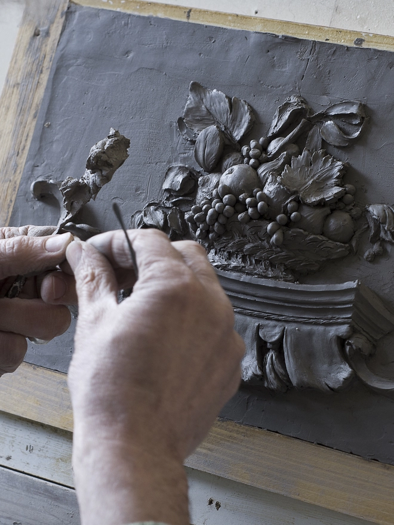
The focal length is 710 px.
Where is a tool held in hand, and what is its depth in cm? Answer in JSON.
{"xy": [129, 243], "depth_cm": 39.1}
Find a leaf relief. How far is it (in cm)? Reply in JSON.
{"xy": [217, 112], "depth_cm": 66.6}
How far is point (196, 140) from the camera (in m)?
0.663
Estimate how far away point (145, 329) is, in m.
0.357
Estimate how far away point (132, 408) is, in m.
0.349
